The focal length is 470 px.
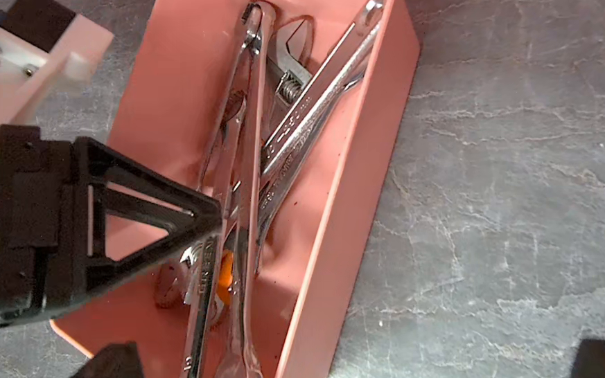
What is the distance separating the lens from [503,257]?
0.860 feet

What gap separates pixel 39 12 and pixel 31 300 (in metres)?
0.13

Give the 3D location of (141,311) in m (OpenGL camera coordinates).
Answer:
(-0.101, -0.070, -0.331)

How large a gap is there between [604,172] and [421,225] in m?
0.10

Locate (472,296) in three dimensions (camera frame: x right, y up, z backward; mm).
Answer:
(98, -55, -269)

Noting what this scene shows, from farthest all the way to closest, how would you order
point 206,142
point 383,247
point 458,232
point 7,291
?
point 206,142, point 383,247, point 458,232, point 7,291

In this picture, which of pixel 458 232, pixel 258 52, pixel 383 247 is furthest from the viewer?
pixel 258 52

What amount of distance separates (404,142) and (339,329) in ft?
0.37

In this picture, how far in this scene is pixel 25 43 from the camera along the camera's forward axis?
239 millimetres

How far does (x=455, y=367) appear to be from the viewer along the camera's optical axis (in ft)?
0.89

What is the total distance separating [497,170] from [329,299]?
4.66 inches

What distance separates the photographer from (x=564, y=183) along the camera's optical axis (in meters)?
0.25

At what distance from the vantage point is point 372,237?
0.30 meters

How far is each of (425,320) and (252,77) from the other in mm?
185

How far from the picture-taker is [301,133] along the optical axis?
31.2 centimetres

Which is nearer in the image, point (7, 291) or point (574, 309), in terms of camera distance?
point (7, 291)

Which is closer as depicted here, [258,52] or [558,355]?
[558,355]

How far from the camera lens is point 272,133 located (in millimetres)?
321

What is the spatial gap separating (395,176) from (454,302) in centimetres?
7.7

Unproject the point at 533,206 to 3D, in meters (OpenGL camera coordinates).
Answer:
(0.131, -0.009, -0.255)

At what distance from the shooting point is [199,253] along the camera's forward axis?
0.31 m

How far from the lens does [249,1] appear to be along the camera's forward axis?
1.077 feet

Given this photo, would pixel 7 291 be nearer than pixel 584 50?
Yes
